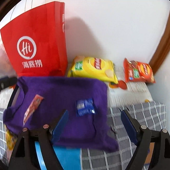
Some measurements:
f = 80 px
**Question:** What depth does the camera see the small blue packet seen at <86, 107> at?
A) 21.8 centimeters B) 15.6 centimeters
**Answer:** A)

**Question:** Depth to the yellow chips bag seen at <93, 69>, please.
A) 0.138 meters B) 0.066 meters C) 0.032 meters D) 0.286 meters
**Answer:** D)

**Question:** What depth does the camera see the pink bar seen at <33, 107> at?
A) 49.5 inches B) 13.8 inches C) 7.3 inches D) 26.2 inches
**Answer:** C)

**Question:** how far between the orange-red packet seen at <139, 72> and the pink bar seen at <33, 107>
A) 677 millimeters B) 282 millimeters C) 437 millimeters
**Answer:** C)

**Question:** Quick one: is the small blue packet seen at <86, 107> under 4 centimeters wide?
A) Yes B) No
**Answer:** B)

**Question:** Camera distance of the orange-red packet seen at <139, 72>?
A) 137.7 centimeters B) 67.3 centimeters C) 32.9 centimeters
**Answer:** C)

